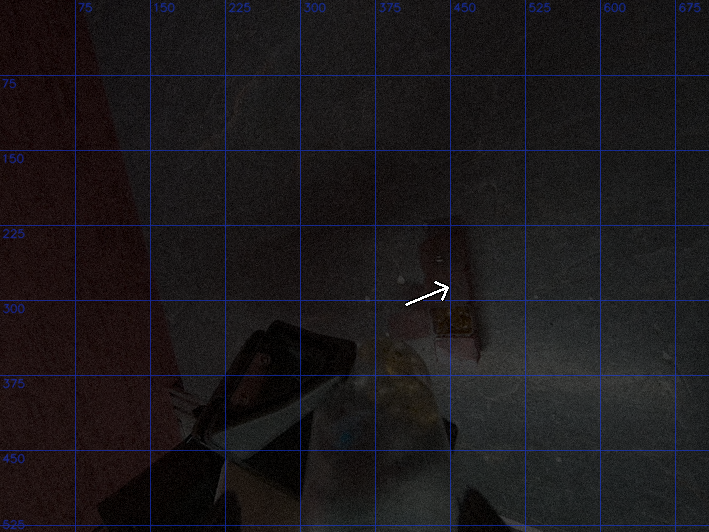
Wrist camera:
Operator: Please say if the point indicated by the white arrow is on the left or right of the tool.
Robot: right
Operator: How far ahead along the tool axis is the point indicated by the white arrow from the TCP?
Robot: 23.5 centimetres
